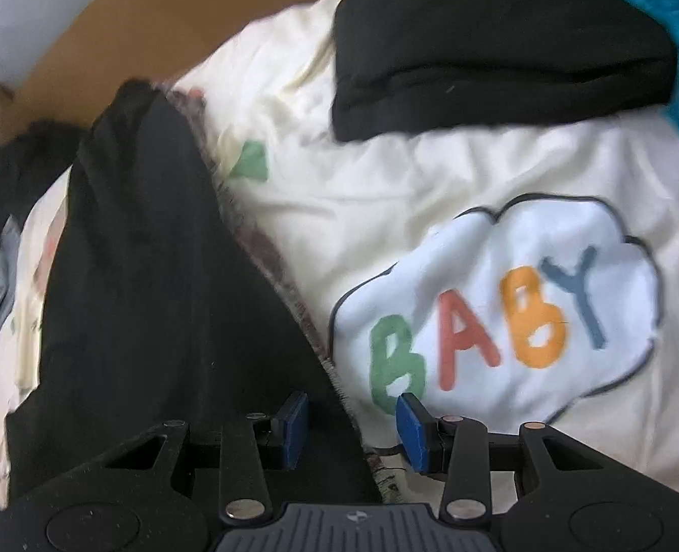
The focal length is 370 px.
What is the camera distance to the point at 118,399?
0.21 m

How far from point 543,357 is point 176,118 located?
34.8cm

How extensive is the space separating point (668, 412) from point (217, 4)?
629 millimetres

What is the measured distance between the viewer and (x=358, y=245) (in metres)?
0.20

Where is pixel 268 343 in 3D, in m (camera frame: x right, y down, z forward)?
(-0.031, 0.029, 0.161)

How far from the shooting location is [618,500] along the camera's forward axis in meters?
0.05

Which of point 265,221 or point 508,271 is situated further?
point 265,221

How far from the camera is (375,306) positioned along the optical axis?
191 mm

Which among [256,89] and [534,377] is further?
[256,89]

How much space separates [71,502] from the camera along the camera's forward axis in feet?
0.15

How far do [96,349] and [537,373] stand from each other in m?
0.29

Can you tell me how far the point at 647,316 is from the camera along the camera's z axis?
13.1cm

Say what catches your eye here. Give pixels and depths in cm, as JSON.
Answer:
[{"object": "cream bedsheet", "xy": [464, 171], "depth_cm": 20.1}]

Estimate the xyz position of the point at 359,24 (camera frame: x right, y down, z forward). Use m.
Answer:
(0.013, -0.210, 0.263)

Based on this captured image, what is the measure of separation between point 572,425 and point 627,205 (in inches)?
4.46

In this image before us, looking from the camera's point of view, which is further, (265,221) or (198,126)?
(198,126)

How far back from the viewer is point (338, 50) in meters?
0.28

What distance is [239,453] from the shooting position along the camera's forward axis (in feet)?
0.25
